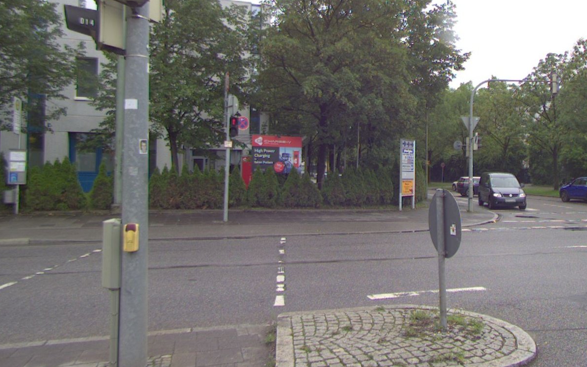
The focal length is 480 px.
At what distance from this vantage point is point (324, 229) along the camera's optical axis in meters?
13.6

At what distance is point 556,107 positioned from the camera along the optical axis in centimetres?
3618

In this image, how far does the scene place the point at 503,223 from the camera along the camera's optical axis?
1456cm

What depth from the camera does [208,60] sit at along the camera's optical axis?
57.3 feet

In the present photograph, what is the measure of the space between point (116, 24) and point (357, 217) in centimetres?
1259

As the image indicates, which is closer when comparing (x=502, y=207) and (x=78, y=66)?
(x=78, y=66)

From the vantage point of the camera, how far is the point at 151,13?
4008 millimetres

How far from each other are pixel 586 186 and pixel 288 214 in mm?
21570

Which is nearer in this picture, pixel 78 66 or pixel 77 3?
pixel 77 3

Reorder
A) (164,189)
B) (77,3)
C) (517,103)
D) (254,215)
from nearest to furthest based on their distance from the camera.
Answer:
1. (77,3)
2. (254,215)
3. (164,189)
4. (517,103)

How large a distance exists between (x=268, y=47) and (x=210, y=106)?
2.84m

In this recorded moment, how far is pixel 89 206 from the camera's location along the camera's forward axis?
1706 centimetres

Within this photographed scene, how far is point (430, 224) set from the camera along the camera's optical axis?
4.38 m

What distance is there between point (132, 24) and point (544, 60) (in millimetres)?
41626

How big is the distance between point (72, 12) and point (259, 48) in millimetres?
13257

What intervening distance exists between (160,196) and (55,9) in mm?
14226

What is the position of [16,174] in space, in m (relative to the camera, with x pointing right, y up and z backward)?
(-8.63, 0.30, -16.55)

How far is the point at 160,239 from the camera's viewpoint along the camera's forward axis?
1176 centimetres

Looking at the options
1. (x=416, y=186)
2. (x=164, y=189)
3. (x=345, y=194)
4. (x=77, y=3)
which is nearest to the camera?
(x=77, y=3)

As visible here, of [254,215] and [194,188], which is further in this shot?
[194,188]

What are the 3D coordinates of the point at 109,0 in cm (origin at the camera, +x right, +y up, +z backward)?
(-134, 130, -372)

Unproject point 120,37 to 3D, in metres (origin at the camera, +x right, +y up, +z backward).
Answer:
(-1.26, 1.03, -3.71)

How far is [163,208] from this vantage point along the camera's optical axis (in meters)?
17.4
